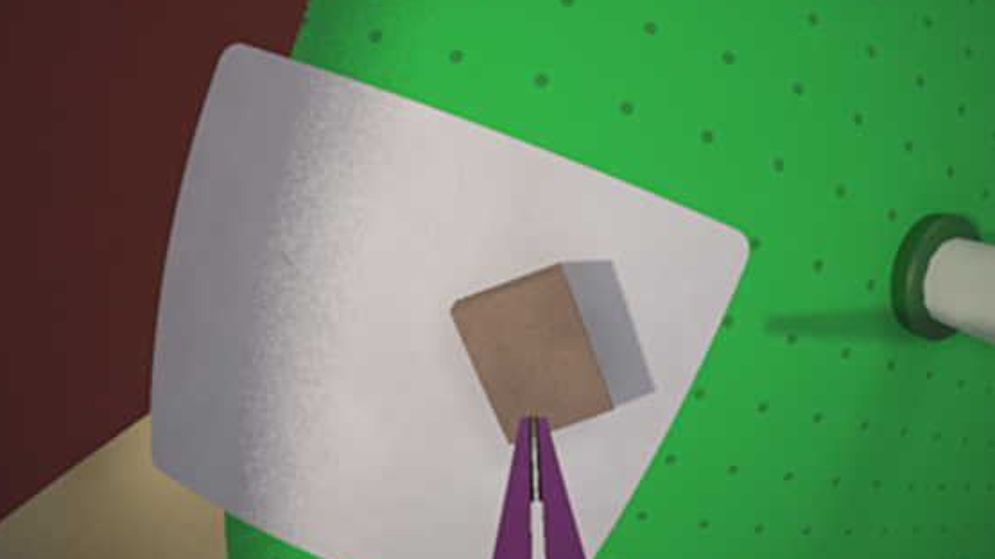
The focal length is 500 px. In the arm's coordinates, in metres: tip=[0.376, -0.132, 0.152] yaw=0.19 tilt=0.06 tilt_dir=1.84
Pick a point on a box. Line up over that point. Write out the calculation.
Box: pixel (531, 352)
Going straight down, the gripper lands at: (531, 345)
Offset right in the picture ≈ -0.001 m
Offset up in the picture ≈ -0.004 m
Picture right, in the arm's axes = (cos(yaw), sin(yaw)) = (cos(0.19), sin(0.19)) = (0.982, 0.189)
Picture up, in the arm's axes = (-sin(yaw), cos(yaw)) = (-0.189, 0.982)
Move = offset right × picture right + offset up × picture up = -0.001 × (0.982, 0.189) + (-0.004) × (-0.189, 0.982) = (0.000, -0.004) m
Target = tip + move = (0.376, -0.132) + (0.000, -0.004) = (0.376, -0.136) m
Distance to move = √(0.000² + (-0.004)²) = 0.004 m
Lined up already (within 0.02 m)? 0.004 < 0.02, so yes
